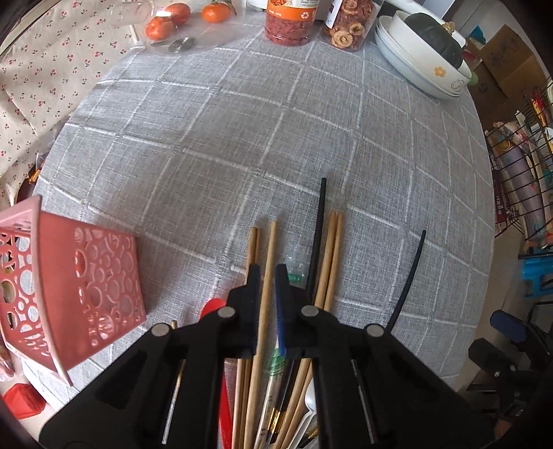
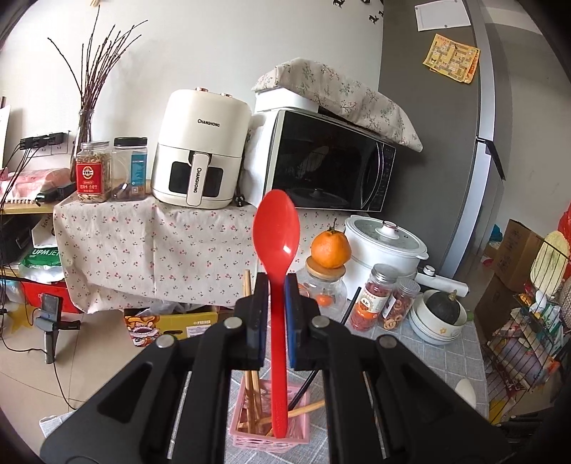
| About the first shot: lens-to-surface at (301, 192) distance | 0.163 meters. |
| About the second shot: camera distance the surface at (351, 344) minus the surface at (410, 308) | -0.384 meters. |
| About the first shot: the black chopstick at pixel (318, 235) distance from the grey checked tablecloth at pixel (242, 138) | 0.098 meters. |
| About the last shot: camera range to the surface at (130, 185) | 0.446 meters. |
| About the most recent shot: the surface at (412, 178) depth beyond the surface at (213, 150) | 0.279 meters. |
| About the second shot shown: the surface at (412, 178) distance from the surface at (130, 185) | 0.971 meters. |
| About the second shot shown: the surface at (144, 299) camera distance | 0.495 meters. |
